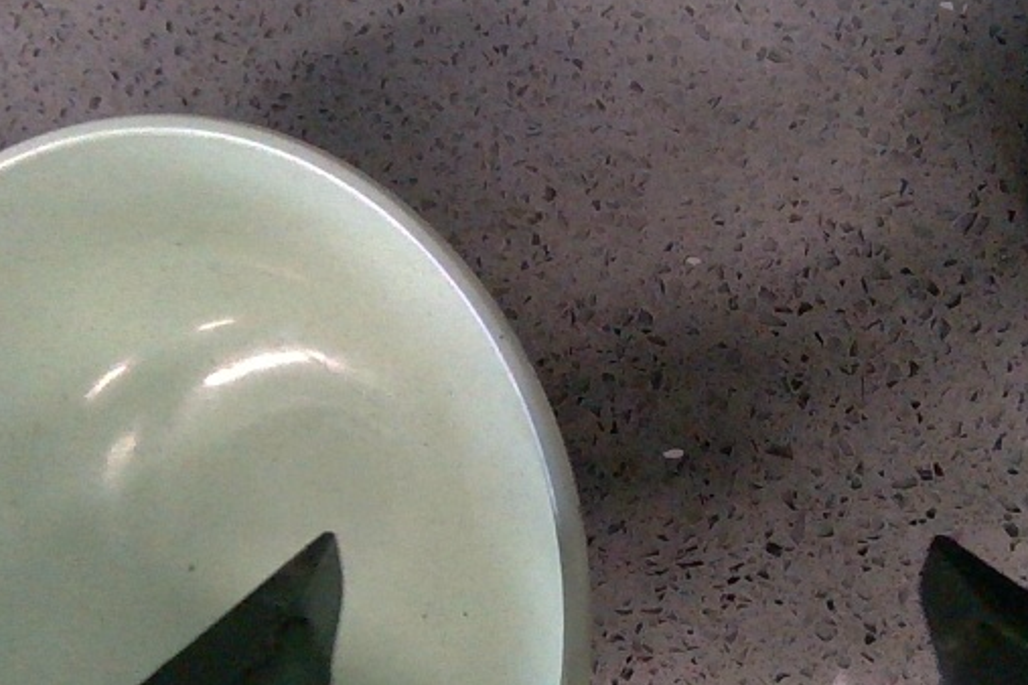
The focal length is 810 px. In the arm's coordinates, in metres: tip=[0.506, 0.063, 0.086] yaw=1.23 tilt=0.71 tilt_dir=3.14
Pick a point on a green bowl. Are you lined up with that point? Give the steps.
Green bowl: pixel (193, 353)
Going straight down, the gripper lands at: (611, 555)
Error right in the image ≈ -0.084 m
Error up in the image ≈ 0.032 m
Image right, in the arm's axes = (cos(yaw), sin(yaw)) = (cos(1.23), sin(1.23)) = (0.334, 0.942)
Image up, in the arm's axes = (-sin(yaw), cos(yaw)) = (-0.942, 0.334)
Move = error right * image right + error up * image up = -0.084 * (0.334, 0.942) + 0.032 * (-0.942, 0.334) = (-0.058, -0.068) m
Target = tip + move = (0.506, 0.063) + (-0.058, -0.068) = (0.448, -0.005) m
Length of the move = sqrt((-0.058)^2 + (-0.068)^2) = 0.089 m
Lined up (within 0.02 m)? 0.089 >= 0.02, so no
